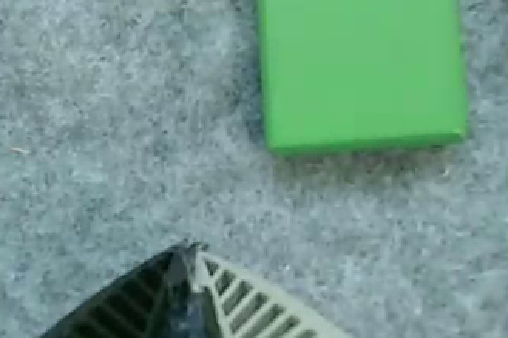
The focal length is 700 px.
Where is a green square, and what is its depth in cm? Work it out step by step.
Location: (362, 62)
Opposite edges: (262, 55), (459, 45)
Span in the image = √((459 − 262)² + (55 − 45)²) = 197 px
Physical span ≈ 3.4 cm
Distance = focal length × physical span ÷ span in the image = 700 × 3.4 ÷ 197 = 12.1 cm
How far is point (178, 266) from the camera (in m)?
0.121
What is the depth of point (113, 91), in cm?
13.6
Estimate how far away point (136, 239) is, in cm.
13.4
